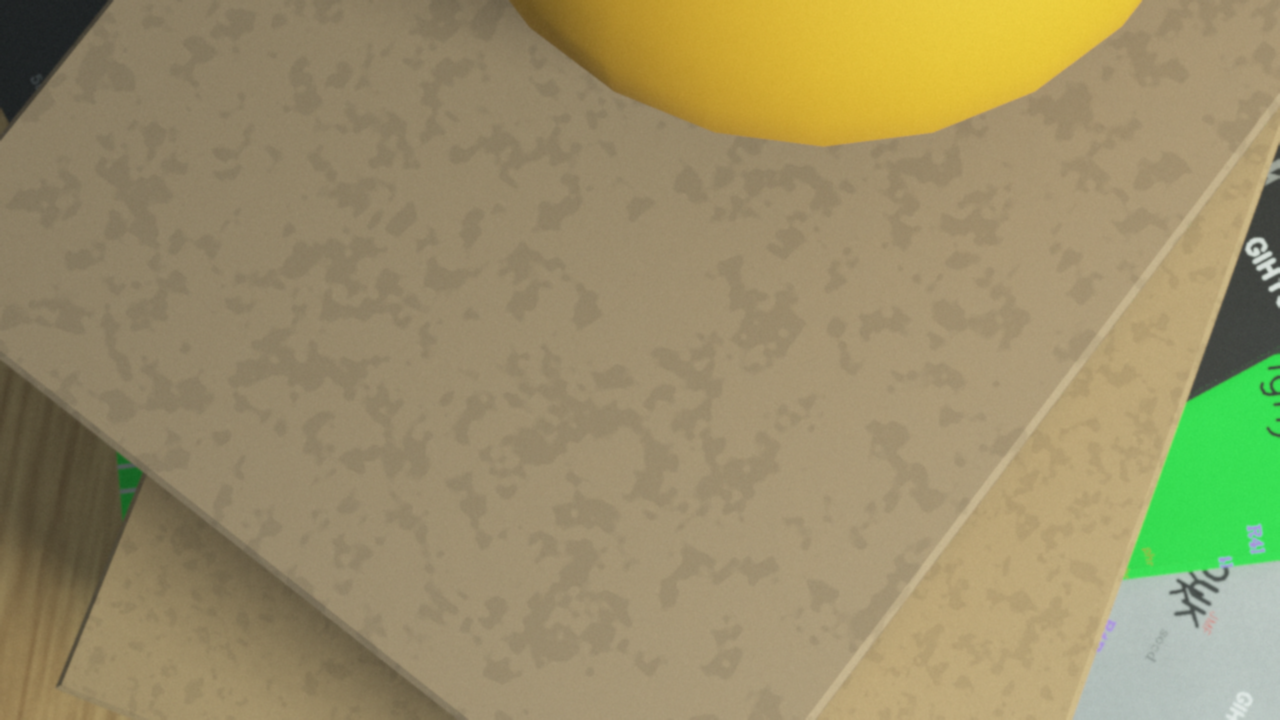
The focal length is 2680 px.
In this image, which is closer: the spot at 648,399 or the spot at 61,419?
spot at 648,399
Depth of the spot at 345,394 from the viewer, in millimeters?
295
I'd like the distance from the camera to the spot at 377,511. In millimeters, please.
293
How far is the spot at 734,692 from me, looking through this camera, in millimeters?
288
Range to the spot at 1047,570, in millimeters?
325
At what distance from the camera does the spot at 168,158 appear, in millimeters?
300
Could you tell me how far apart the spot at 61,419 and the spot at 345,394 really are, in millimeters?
156
